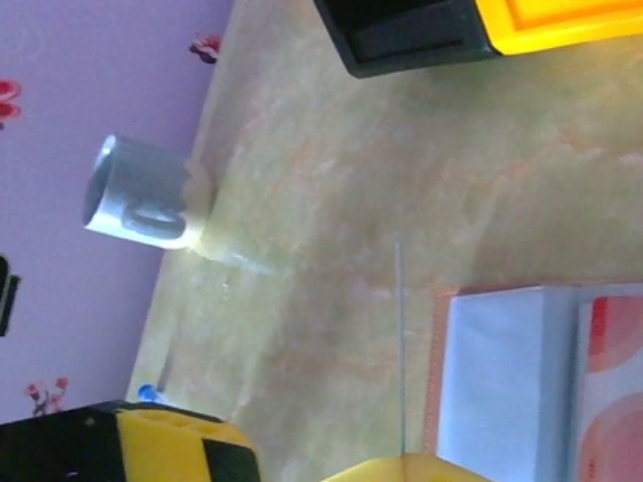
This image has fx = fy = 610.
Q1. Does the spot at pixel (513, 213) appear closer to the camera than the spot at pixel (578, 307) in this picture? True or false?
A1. False.

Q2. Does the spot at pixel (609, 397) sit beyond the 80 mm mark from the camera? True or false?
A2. True.

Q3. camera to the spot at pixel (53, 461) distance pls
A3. 227 mm.

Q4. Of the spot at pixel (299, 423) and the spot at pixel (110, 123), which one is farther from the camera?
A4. The spot at pixel (110, 123).

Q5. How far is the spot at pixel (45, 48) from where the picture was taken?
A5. 684 mm.

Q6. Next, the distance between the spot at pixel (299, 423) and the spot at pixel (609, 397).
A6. 211 mm.

